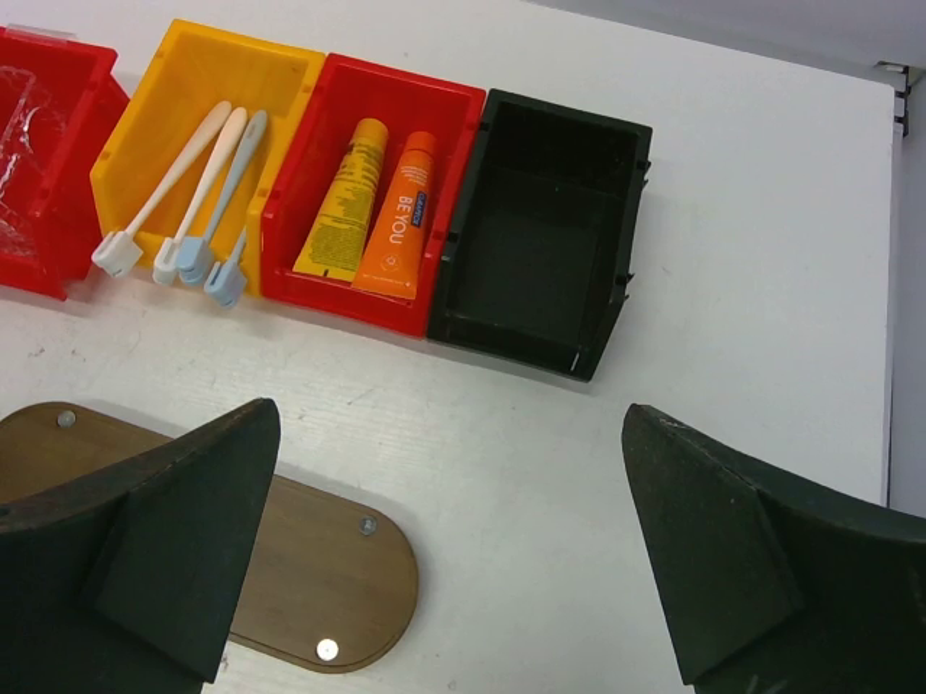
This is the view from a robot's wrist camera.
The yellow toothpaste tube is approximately 1.5 in in width.
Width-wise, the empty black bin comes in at 4.6 in.
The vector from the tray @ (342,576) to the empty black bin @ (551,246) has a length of 11.2 in.
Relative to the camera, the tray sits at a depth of 14.1 in.
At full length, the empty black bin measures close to 7.2 in.
